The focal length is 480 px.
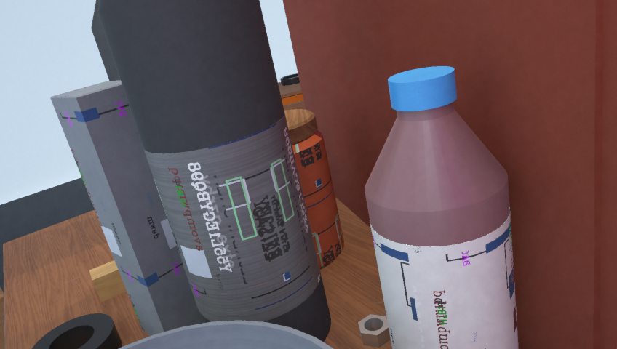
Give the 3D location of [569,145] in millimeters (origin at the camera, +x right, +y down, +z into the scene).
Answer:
(106, -12, 195)

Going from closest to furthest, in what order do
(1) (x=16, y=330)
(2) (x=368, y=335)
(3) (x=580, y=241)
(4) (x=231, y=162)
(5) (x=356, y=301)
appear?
(3) (x=580, y=241) < (4) (x=231, y=162) < (2) (x=368, y=335) < (5) (x=356, y=301) < (1) (x=16, y=330)

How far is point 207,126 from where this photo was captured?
0.252 metres

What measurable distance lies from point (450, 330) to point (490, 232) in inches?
2.07

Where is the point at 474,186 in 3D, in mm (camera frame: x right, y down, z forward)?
(72, 5, 209)

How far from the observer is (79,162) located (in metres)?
0.326

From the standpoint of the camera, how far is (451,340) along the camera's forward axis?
23.2 centimetres

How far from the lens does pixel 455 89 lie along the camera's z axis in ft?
0.707

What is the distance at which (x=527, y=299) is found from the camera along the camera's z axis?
0.832ft

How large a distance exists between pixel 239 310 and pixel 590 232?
0.635 ft

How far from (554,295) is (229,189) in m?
0.173

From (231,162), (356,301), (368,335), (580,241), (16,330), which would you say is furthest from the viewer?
(16,330)

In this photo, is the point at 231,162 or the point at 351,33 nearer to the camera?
the point at 231,162

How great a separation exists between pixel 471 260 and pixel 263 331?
108 mm

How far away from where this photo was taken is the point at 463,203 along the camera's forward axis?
8.16 inches

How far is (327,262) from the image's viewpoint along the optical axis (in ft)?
1.337

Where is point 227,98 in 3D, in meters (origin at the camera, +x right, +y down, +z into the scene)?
(-0.042, -0.040, 0.251)

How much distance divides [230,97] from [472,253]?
142mm

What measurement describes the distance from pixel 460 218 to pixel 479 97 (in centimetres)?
7.0

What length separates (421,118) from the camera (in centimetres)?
21.5

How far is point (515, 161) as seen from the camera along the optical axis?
23.0cm

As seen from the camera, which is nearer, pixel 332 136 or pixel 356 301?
pixel 356 301
